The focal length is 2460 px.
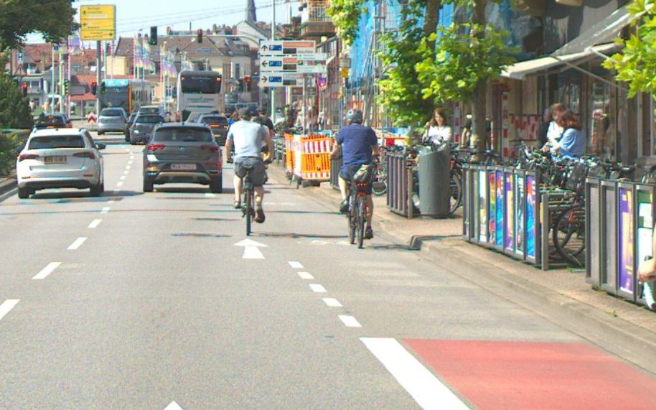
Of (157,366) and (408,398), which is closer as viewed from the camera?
(408,398)

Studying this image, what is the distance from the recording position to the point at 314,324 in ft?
64.2

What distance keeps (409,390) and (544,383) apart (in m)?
1.08

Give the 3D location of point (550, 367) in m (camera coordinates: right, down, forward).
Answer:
(1.50, 1.08, 16.70)

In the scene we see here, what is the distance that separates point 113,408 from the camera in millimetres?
13669

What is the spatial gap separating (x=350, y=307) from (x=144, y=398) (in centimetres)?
751

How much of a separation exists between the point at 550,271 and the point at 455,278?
1494mm

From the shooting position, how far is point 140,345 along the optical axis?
1763cm

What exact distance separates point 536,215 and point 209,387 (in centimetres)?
1170

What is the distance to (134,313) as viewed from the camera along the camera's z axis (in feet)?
67.4

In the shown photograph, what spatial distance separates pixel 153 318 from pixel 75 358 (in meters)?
3.35

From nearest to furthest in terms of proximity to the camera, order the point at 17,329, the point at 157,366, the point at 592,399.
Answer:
the point at 592,399
the point at 157,366
the point at 17,329

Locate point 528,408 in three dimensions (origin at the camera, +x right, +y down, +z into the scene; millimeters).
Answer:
(1148, 1153, 14197)

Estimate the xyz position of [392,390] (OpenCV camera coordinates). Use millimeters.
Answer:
(391, 1111, 14890)

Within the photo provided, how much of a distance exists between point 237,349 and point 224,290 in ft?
20.7

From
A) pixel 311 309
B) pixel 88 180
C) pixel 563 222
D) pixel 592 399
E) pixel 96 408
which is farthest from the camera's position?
pixel 88 180

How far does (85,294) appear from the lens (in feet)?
74.9

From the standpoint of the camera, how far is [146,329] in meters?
18.9

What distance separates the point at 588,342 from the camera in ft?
61.2

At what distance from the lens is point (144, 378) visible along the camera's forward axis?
50.2 ft

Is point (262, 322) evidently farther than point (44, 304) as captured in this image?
No

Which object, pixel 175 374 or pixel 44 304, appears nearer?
pixel 175 374

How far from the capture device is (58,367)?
1601 cm
